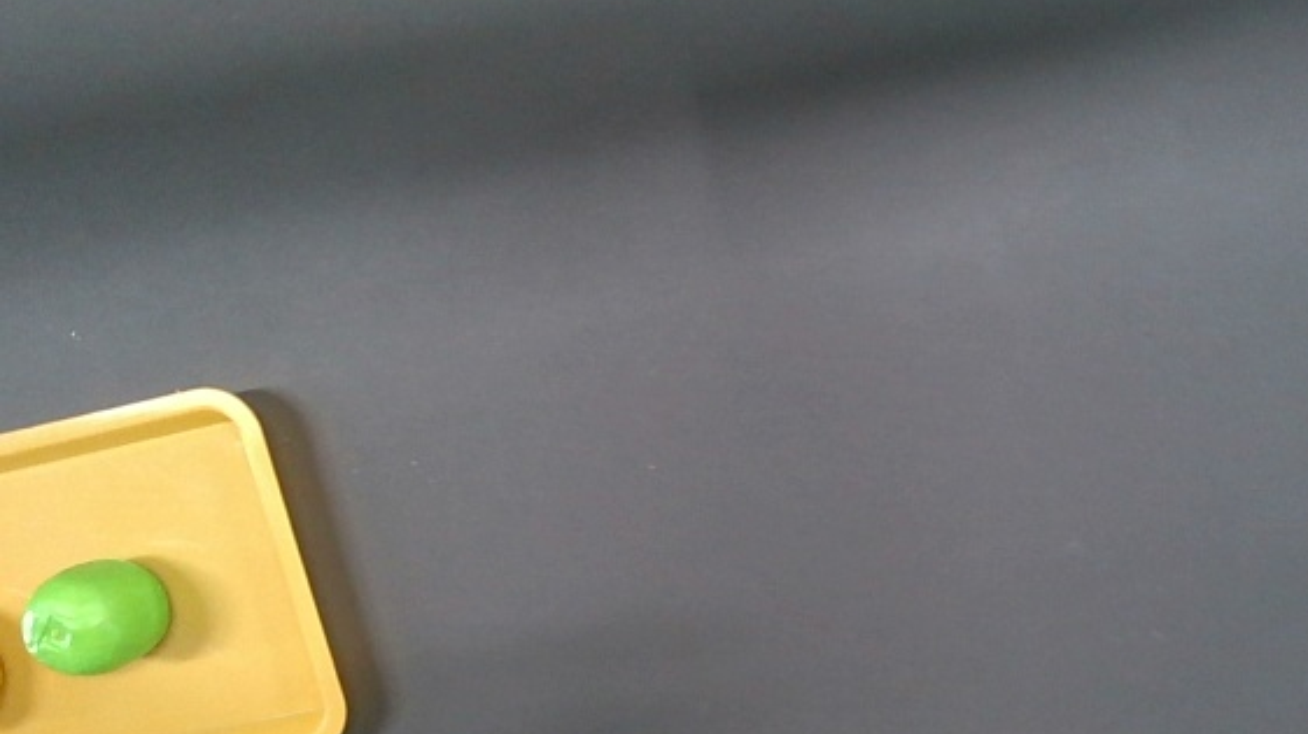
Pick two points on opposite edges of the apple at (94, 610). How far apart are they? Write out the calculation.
Real size ≈ 7.4 cm
Edges: (82, 563), (109, 670)
Size in pixels = √((109 − 82)² + (670 − 563)²) = 110 px
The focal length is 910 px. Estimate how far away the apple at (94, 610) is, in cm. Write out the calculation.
Distance = focal length × real size / size in pixels = 910 × 7.4 / 110 = 61.2 cm
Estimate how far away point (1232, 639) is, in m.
0.624
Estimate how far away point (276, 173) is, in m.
0.600
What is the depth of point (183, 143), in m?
0.600
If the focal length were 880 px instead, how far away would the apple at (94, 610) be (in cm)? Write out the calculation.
Distance = focal length × real size / size in pixels = 880 × 7.4 / 110 = 59.2 cm
